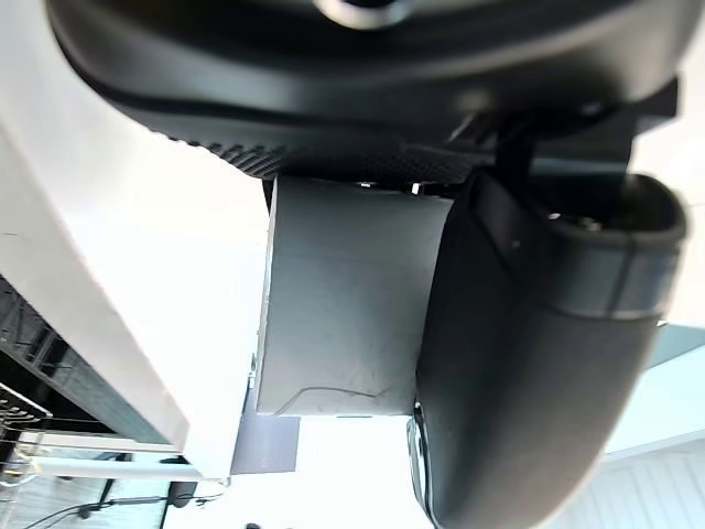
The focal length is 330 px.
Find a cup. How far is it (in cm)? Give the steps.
Pixel: (347, 298)
Edges: (339, 414), (363, 190)
Size in pixels = √((363 − 339)² + (414 − 190)²) = 225 px
Real size ≈ 6.0 cm
Distance from the camera = focal length × real size / size in pixels = 330 × 6.0 / 225 = 8.8 cm
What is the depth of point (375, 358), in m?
0.086
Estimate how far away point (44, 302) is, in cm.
15.8
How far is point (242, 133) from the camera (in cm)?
5.2
